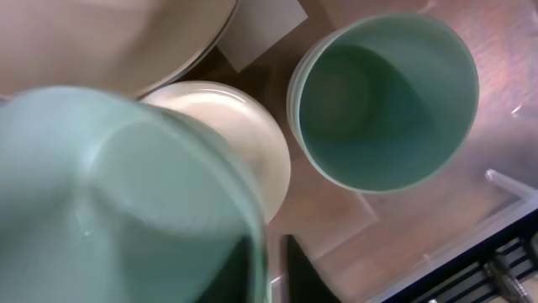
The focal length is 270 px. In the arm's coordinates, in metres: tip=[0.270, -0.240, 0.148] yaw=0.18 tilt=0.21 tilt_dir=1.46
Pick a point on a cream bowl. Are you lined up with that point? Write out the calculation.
Cream bowl: at (245, 126)
Where the gripper would land: (259, 157)
Error right in the picture: about -0.010 m
Error up in the picture: about 0.024 m
Picture right, in the arm's axes = (cos(yaw), sin(yaw)) = (cos(0.18), sin(0.18)) = (0.984, 0.179)
Picture up, in the arm's axes = (-sin(yaw), cos(yaw)) = (-0.179, 0.984)
Move = error right * picture right + error up * picture up = -0.010 * (0.984, 0.179) + 0.024 * (-0.179, 0.984) = (-0.014, 0.022) m
Goal = tip + move = (0.270, -0.240) + (-0.014, 0.022) = (0.256, -0.218) m
Length of the move = sqrt((-0.014)^2 + 0.022^2) = 0.026 m
Lined up (within 0.02 m)? 0.026 >= 0.02, so no
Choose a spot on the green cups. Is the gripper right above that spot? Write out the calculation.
Green cups: at (378, 93)
Where the gripper would land: (259, 157)
Error right in the picture: about 0.079 m
Error up in the picture: about 0.050 m
Picture right, in the arm's axes = (cos(yaw), sin(yaw)) = (cos(0.18), sin(0.18)) = (0.984, 0.179)
Picture up, in the arm's axes = (-sin(yaw), cos(yaw)) = (-0.179, 0.984)
Move = error right * picture right + error up * picture up = 0.079 * (0.984, 0.179) + 0.050 * (-0.179, 0.984) = (0.069, 0.063) m
Goal = tip + move = (0.270, -0.240) + (0.069, 0.063) = (0.339, -0.177) m
Length of the move = sqrt(0.069^2 + 0.063^2) = 0.093 m
Lined up (within 0.02 m)? 0.093 >= 0.02, so no
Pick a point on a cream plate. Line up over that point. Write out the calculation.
Cream plate: at (127, 42)
Where the gripper would land: (259, 157)
Error right in the picture: about -0.090 m
Error up in the picture: about 0.082 m
Picture right, in the arm's axes = (cos(yaw), sin(yaw)) = (cos(0.18), sin(0.18)) = (0.984, 0.179)
Picture up, in the arm's axes = (-sin(yaw), cos(yaw)) = (-0.179, 0.984)
Move = error right * picture right + error up * picture up = -0.090 * (0.984, 0.179) + 0.082 * (-0.179, 0.984) = (-0.103, 0.065) m
Goal = tip + move = (0.270, -0.240) + (-0.103, 0.065) = (0.167, -0.175) m
Length of the move = sqrt((-0.103)^2 + 0.065^2) = 0.122 m
Lined up before moving (within 0.02 m)? 0.122 >= 0.02, so no
